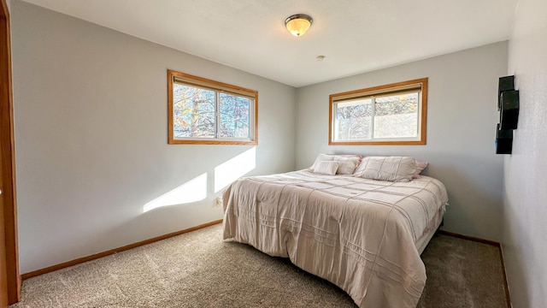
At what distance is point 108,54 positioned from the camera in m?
2.26

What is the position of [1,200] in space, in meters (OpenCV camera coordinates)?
(-1.85, 0.32, 1.51)

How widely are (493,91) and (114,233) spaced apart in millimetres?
4456

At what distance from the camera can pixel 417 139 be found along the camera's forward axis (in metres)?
3.09

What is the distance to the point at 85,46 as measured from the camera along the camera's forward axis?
2129mm

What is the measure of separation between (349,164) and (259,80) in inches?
79.6

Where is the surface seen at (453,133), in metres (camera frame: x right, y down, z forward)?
(2.26, -0.26, 2.79)

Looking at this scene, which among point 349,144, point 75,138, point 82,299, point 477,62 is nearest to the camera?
point 82,299

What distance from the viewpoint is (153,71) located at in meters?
2.58

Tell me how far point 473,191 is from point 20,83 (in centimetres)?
469

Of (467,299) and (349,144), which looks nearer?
(467,299)

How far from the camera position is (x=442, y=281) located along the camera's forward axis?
1.83 metres

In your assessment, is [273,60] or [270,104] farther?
[270,104]

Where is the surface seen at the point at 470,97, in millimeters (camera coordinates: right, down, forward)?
(2370, -673, 2666)

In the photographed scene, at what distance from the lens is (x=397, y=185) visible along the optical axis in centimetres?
238

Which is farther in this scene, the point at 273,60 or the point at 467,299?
the point at 273,60

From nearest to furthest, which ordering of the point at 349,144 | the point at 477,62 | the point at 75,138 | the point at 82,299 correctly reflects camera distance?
1. the point at 82,299
2. the point at 75,138
3. the point at 477,62
4. the point at 349,144

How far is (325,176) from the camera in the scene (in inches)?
118

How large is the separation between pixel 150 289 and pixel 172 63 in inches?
94.7

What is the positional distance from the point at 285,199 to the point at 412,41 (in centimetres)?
226

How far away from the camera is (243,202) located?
2416mm

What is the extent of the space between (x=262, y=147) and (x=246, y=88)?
1023 millimetres

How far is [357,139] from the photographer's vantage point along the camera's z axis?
3688 millimetres
